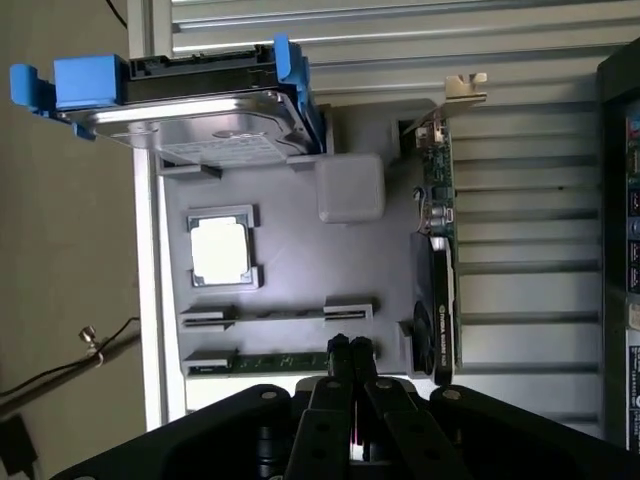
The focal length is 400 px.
I'd like to know which is nearer the camera: the spot at (x=428, y=187) or the spot at (x=398, y=346). Format: JSON

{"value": "spot at (x=428, y=187)"}

Please verify whether the lens is less than 1.5 inches from the spot at (x=597, y=465). Format: JSON

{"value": false}

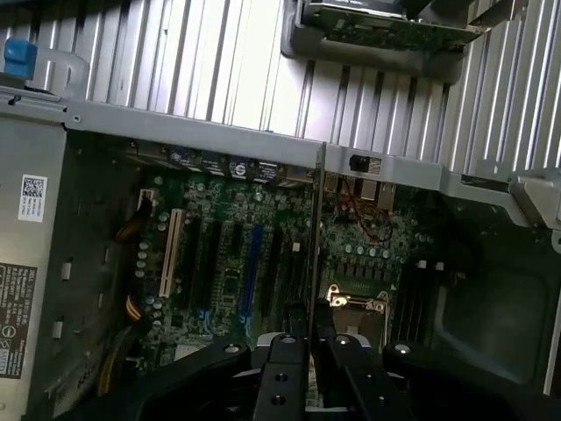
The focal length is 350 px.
I'd like to know which is nearer the camera: the spot at (x=110, y=266) or the spot at (x=557, y=103). Format: JSON

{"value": "spot at (x=110, y=266)"}

Please verify whether the lens is less than 5.2 inches from the spot at (x=67, y=299). Format: JSON

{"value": false}

